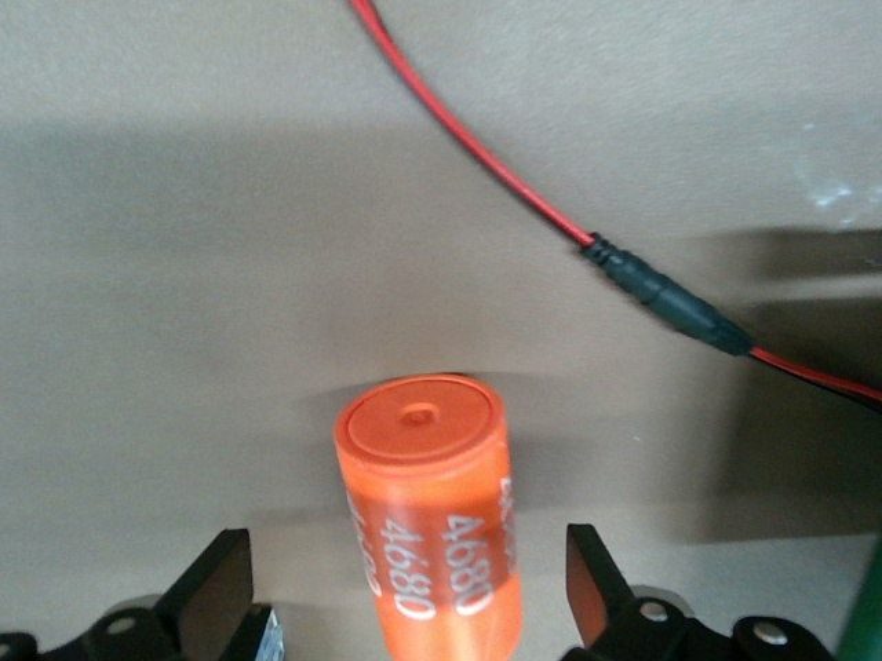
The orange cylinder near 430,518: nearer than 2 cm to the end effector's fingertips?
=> No.
